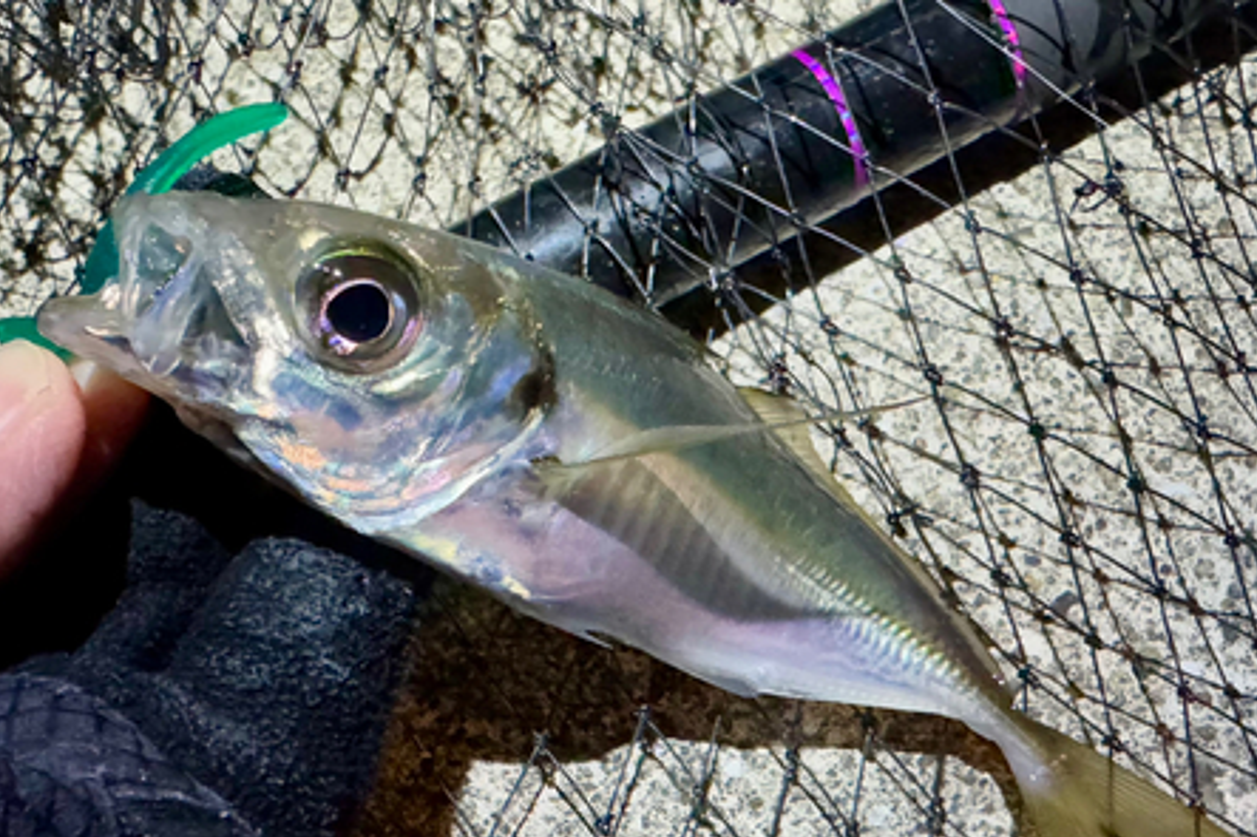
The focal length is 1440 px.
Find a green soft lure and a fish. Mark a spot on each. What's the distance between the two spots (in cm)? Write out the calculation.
Green soft lure: pixel (151, 185), depth ~ 14.7 cm
Fish: pixel (591, 492), depth ~ 13.9 cm
Offset across the image ~ 5.5 cm
Depth offset = 14.7 - 13.9 = 0.8 cm
Total distance = sqrt(offset across the image**2 + depth offset**2) = sqrt(5.5**2 + 0.8**2) = 5.6 cm
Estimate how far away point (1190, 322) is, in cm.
18.2
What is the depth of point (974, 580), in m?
0.177
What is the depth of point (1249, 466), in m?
0.180
